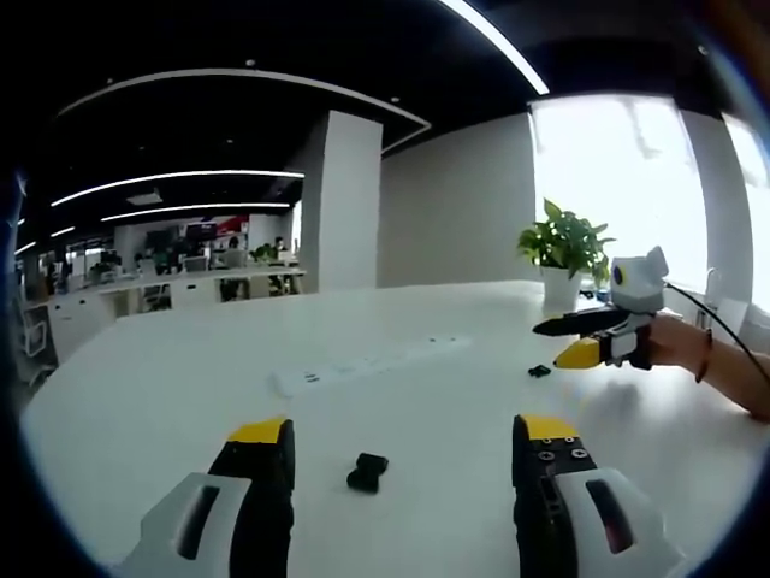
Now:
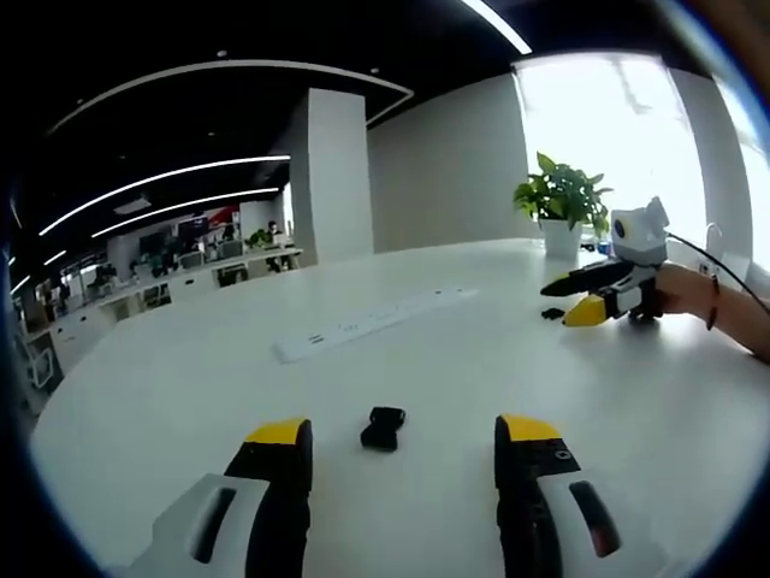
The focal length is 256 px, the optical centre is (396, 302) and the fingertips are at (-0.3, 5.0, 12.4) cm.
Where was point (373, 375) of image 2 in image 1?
[363, 421]
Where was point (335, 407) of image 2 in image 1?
[325, 448]
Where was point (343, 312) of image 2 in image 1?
[340, 349]
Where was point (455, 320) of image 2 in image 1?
[447, 371]
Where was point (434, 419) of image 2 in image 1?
[415, 469]
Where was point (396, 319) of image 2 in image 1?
[390, 365]
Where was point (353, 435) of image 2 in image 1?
[340, 475]
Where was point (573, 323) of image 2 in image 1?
[565, 365]
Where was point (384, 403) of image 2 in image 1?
[371, 451]
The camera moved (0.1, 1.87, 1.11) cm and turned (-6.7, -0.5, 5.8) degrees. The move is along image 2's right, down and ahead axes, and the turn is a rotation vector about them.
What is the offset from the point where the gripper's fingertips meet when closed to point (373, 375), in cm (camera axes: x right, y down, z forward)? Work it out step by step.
Match in image 1: (363, 421)
Lens distortion: too large to triangulate
Depth: about 18.9 cm
Right of the camera = (x - centre x) * depth / focal length = (373 - 396) * 18.9 / 256 = -1.7 cm
Down from the camera = (y - centre y) * depth / focal length = (375 - 302) * 18.9 / 256 = 5.4 cm
Offset = (right, down, depth) - fingertips = (-1.7, 5.4, 18.9) - (-0.3, 5.0, 12.4) = (-1.4, 0.4, 6.5) cm
Would closing now pinch that exact spot? no
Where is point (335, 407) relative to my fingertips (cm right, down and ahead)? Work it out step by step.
Match in image 1: (325, 448)
Lens distortion: too large to triangulate
Depth: about 15.3 cm
Right of the camera: about -4.0 cm
Down from the camera: about 6.8 cm
Offset = (right, down, depth) - fingertips = (-4.0, 6.8, 15.3) - (-0.3, 5.0, 12.4) = (-3.7, 1.8, 2.9) cm
Would closing now pinch that exact spot? no
